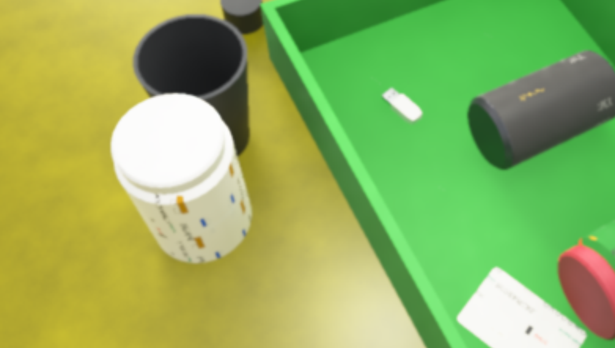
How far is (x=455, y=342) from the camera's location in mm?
450

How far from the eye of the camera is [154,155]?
0.464 m

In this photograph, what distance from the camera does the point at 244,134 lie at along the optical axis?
591 millimetres

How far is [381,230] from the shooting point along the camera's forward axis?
50.5 centimetres

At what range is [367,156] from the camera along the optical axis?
0.599m

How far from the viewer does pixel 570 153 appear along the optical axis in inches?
23.16

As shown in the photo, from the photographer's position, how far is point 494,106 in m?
0.539

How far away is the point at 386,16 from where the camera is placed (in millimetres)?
659
